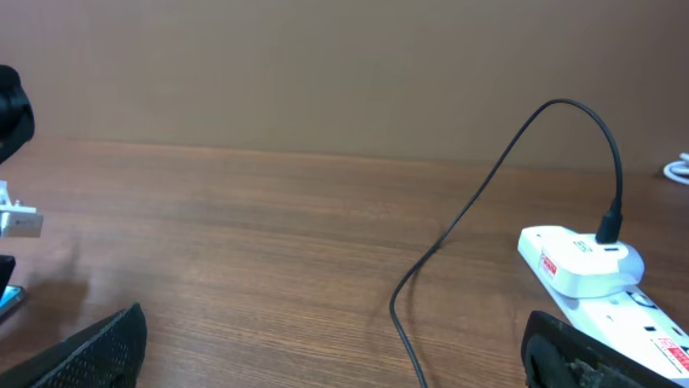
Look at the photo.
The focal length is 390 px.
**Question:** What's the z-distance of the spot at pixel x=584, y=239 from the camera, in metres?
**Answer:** Its depth is about 0.325 metres.

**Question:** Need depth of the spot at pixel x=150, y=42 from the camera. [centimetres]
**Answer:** Roughly 61.8 centimetres from the viewpoint.

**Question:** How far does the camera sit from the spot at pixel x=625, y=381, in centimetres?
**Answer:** 6.4 centimetres.

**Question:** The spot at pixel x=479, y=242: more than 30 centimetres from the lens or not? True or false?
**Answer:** True.

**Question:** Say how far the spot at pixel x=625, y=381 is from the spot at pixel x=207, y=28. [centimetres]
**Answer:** Somewhere around 64.7 centimetres.

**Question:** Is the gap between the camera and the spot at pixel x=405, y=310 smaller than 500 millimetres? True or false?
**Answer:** True.

